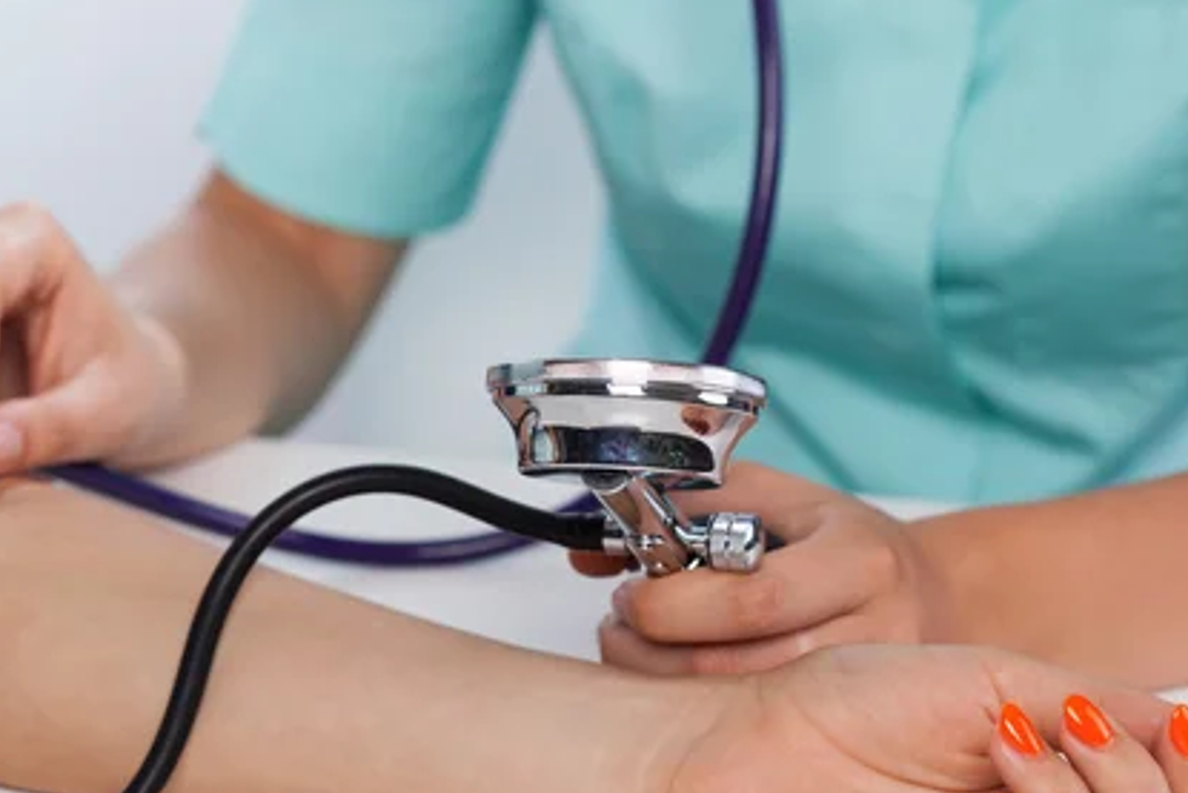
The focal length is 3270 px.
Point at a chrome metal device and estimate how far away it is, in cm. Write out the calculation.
Position in the image: (639, 450)
Opposite edges: (499, 365), (765, 533)
Span in pixels = sqrt((765 - 499)**2 + (533 - 365)**2) = 315 px
Real span ~ 7.5 cm
Depth = focal length * real span / span in pixels = 3270 * 7.5 / 315 = 77.9 cm
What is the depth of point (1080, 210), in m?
1.096
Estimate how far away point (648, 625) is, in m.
0.897
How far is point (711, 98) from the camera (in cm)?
115.1
